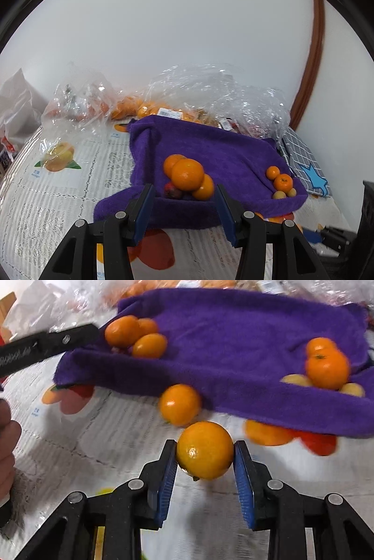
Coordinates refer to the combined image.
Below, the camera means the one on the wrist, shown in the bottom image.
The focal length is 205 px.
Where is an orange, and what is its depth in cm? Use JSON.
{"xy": [205, 453], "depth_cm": 10.3}
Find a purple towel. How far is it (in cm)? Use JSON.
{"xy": [235, 334], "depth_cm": 25.2}
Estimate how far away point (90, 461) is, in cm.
14.5
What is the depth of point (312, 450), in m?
0.140
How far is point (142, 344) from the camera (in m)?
0.206
